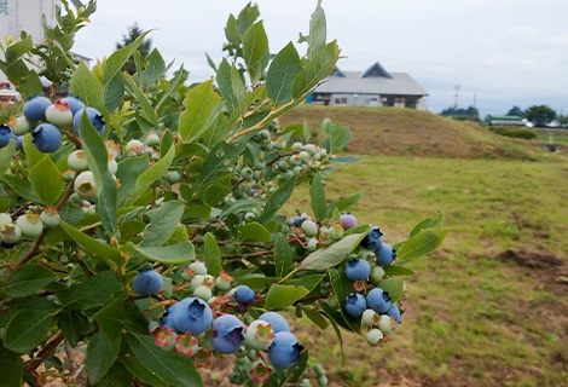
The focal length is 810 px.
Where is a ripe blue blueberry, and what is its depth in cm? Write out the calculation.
Location: (192, 316)
Edge pixels: (172, 317), (212, 315)
Size in the image = √((212 - 172)² + (317 - 315)²) = 40 px
Real size ≈ 1.5 cm
Depth = focal length × real size / size in the image = 810 × 1.5 / 40 = 30.4 cm
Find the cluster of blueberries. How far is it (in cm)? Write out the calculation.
Location: (216, 324)
Edge pixels: (132, 283), (300, 356)
Size in the image = √((300 - 132)² + (356 - 283)²) = 183 px
Real size ≈ 7.1 cm
Depth = focal length × real size / size in the image = 810 × 7.1 / 183 = 31.4 cm
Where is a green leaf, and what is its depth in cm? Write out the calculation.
Location: (100, 174)
Edge pixels: (85, 114), (115, 235)
Size in the image = √((115 - 85)² + (235 - 114)²) = 125 px
Real size ≈ 4.8 cm
Depth = focal length × real size / size in the image = 810 × 4.8 / 125 = 31.1 cm
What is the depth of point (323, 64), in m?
0.333
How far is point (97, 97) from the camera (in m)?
0.322
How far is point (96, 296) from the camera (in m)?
0.320
